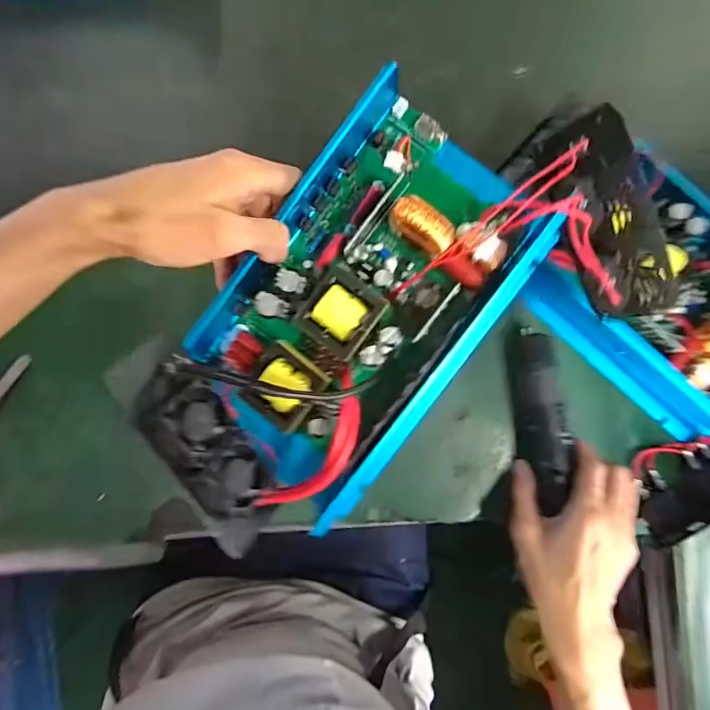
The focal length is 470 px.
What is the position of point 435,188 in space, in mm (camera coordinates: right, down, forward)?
(55, -114, 319)

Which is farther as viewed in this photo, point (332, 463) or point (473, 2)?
point (473, 2)

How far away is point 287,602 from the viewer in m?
0.494

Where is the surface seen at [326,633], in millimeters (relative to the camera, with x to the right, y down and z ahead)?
(-30, 293, 490)

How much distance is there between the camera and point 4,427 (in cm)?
42.3

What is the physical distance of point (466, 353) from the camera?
33.8cm

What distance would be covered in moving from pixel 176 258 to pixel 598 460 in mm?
355

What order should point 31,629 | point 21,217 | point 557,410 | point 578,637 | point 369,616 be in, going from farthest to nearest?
1. point 31,629
2. point 369,616
3. point 557,410
4. point 578,637
5. point 21,217

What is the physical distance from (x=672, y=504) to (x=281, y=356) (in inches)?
14.62

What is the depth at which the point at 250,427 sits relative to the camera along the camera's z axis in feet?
1.033

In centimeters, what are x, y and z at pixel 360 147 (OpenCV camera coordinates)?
(0.4, -14.0, 31.6)

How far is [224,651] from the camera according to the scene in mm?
464

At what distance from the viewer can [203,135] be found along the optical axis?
50.3 centimetres

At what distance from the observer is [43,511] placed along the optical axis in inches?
16.82

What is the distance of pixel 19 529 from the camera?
1.386 feet

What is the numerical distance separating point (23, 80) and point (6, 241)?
1.235 feet

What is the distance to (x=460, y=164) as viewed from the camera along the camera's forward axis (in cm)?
32.5

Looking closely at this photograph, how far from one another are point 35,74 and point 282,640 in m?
0.636

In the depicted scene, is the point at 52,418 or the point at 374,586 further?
the point at 374,586

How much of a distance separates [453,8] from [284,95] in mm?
231

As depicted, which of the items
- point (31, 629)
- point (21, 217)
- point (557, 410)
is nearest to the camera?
point (21, 217)

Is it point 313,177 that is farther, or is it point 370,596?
point 370,596

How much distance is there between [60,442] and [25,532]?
0.275ft
